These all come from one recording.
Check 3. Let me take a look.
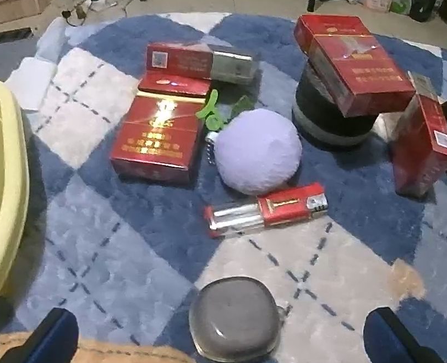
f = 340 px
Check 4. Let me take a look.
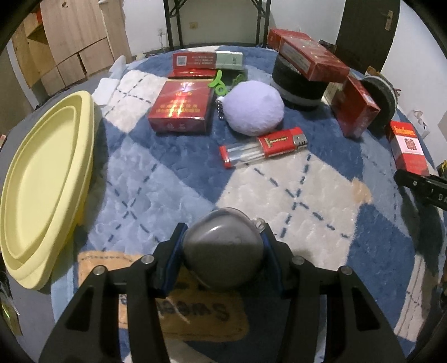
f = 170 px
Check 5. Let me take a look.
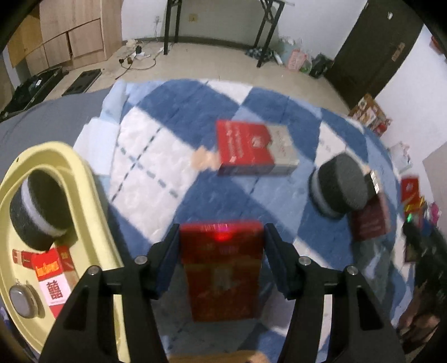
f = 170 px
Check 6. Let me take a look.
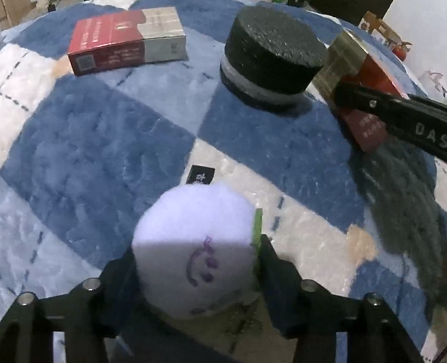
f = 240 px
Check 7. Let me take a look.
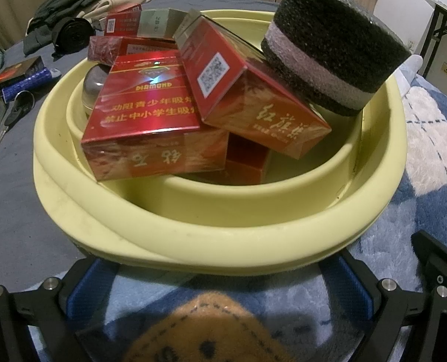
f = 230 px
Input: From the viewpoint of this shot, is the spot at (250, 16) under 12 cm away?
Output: Nope
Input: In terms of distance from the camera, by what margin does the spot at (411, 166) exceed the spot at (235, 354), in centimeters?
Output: 6.3
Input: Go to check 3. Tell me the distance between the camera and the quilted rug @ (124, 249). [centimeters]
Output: 19.5
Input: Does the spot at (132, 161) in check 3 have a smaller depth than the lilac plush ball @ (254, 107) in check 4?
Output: Nope
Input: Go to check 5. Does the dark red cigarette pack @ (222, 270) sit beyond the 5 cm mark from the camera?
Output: Yep
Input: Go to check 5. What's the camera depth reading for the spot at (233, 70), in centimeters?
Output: 109.6
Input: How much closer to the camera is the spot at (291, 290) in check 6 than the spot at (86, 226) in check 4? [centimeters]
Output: 3.6
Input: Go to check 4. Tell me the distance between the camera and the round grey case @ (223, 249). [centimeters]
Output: 8.8
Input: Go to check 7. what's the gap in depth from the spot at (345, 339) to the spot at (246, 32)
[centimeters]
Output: 12.0
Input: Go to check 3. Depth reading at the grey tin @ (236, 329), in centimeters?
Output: 14.8
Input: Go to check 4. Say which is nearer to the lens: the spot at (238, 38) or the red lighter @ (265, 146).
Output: red lighter @ (265, 146)
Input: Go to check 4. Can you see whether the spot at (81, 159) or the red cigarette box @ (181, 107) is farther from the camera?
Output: red cigarette box @ (181, 107)
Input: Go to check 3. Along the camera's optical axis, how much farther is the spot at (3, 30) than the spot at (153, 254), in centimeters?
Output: 110.5
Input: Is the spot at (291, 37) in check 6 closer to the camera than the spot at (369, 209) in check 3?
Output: Yep
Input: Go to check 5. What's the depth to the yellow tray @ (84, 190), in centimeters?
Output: 10.7
